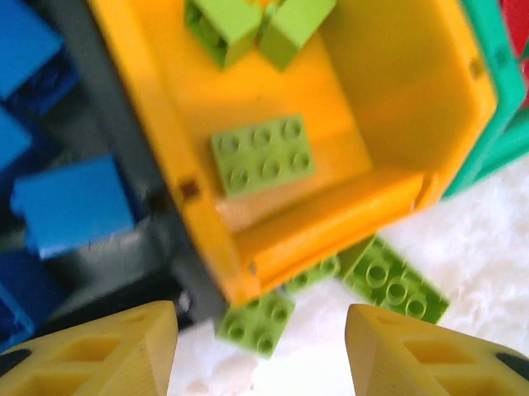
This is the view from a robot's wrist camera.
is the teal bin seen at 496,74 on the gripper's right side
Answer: yes
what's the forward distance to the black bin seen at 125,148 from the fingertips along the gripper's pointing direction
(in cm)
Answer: about 2.0 cm
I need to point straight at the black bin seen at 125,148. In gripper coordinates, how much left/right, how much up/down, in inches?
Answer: left 1.5 in; up 1.8 in
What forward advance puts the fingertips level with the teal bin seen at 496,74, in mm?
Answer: about 60 mm
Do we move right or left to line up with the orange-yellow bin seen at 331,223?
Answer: right
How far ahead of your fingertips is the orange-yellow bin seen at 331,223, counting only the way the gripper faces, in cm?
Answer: about 5.7 cm
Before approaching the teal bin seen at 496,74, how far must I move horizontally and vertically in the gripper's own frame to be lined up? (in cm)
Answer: right 8.7 cm; up 6.2 cm
